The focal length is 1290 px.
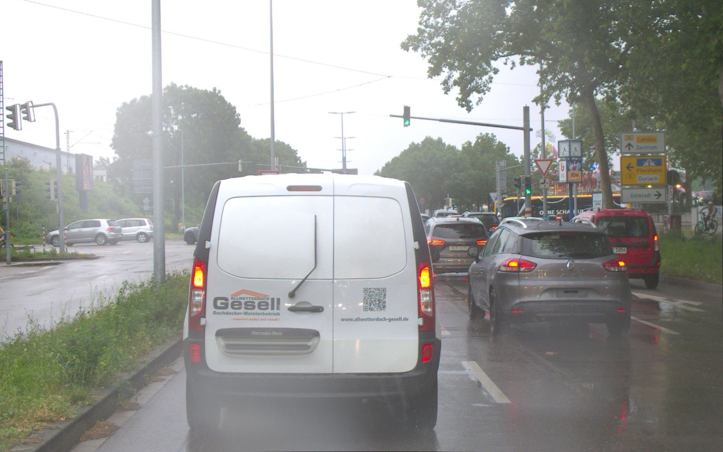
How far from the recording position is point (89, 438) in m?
8.41

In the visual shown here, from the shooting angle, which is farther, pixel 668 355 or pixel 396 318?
pixel 668 355

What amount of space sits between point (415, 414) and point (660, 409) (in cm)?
3375

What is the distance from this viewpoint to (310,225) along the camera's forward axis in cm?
835

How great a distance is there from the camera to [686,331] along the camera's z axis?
133ft

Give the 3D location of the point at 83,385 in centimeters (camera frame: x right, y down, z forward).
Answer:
(-208, 123, 974)

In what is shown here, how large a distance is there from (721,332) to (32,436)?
3504cm

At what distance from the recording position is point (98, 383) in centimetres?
1000

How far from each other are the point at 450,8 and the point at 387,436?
1489 inches

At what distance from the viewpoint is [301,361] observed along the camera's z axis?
8248 mm

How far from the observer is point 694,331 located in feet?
132

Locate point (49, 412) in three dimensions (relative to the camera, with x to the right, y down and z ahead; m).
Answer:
(-2.00, 1.23, 8.33)

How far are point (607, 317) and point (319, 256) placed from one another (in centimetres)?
778

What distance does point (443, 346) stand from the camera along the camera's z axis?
8.35m

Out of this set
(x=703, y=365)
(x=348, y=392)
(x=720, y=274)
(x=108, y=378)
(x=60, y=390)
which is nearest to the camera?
(x=348, y=392)

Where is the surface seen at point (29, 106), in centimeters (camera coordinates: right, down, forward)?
(-1479, -515, 5797)

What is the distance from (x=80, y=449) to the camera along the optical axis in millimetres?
8198

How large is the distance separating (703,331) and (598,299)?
2637 centimetres

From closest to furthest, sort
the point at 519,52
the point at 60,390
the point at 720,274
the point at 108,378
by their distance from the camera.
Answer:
the point at 60,390
the point at 108,378
the point at 720,274
the point at 519,52

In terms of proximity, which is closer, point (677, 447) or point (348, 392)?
point (348, 392)

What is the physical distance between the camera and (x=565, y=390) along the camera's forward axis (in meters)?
15.3

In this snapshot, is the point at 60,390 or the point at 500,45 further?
the point at 500,45

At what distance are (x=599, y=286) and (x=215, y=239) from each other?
7.84 metres
